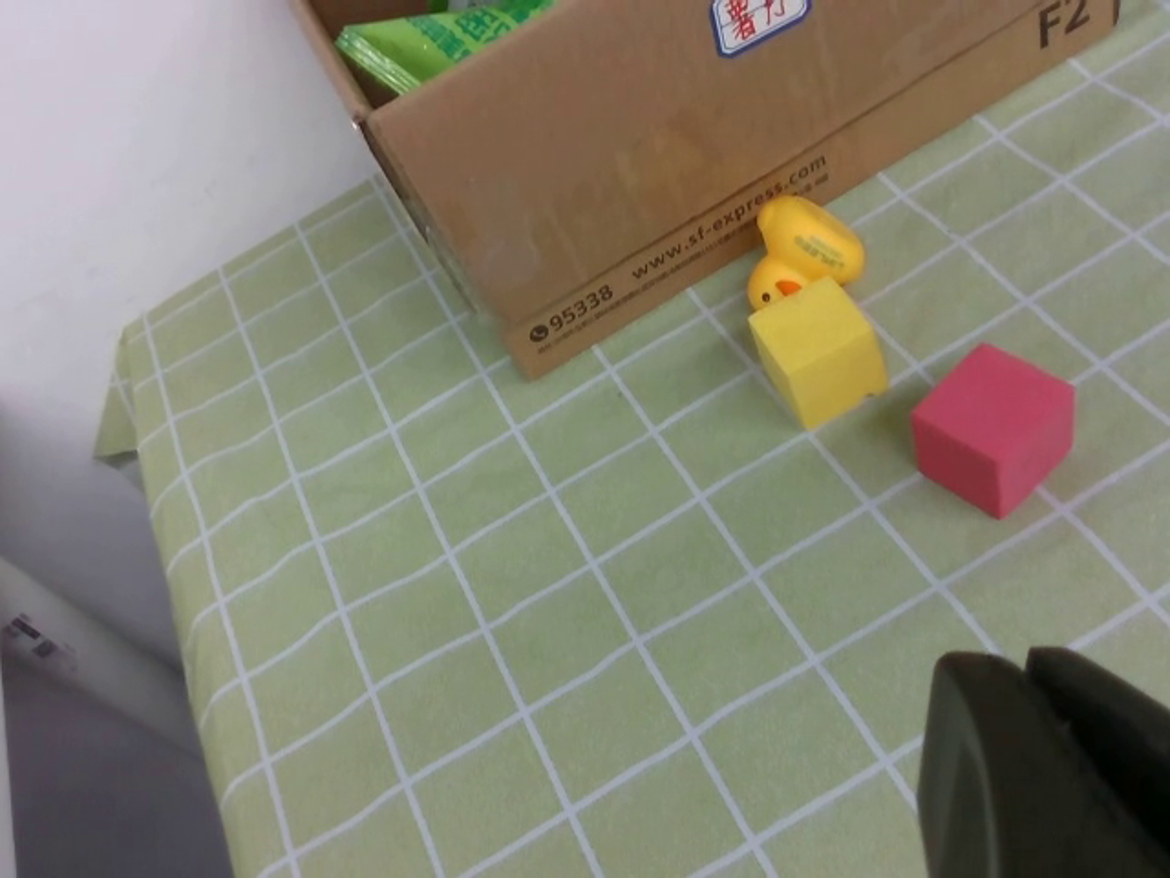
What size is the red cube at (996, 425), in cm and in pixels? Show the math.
True size ≈ 5.3 cm
Edges: (940, 483), (1048, 374)
Apparent size = √((1048 − 940)² + (483 − 374)²) = 153 px
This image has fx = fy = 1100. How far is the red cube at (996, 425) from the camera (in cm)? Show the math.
Depth = focal length × true size ÷ apparent size = 1100 × 5.3 ÷ 153 = 38.1 cm
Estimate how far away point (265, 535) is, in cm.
50.1
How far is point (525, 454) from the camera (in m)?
0.481
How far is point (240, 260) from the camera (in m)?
0.629
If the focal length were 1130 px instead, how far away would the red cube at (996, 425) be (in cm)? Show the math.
Depth = focal length × true size ÷ apparent size = 1130 × 5.3 ÷ 153 = 39.1 cm
